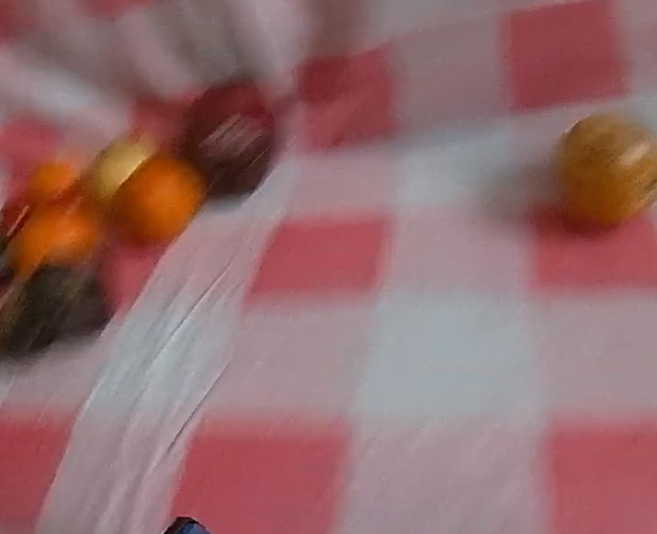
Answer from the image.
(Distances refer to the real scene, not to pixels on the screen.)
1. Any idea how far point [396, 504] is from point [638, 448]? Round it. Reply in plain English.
It's about 7 cm.
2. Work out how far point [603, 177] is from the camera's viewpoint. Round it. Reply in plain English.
Maybe 19 cm.
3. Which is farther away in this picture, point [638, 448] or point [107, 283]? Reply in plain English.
Point [107, 283] is more distant.
